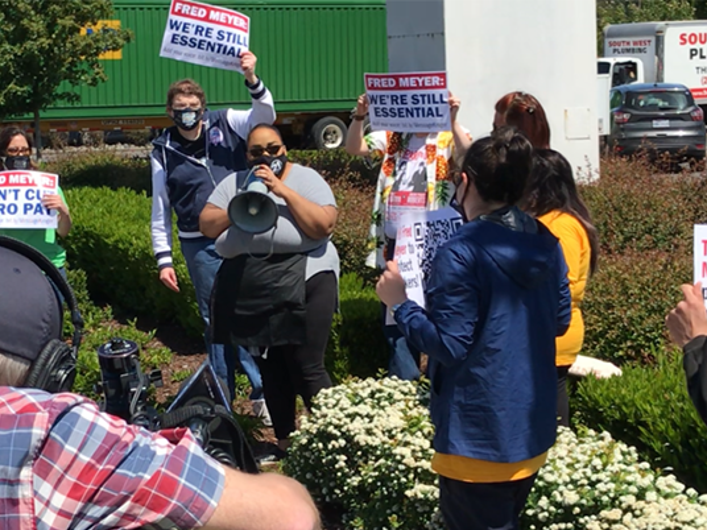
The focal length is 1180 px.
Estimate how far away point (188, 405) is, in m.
2.219
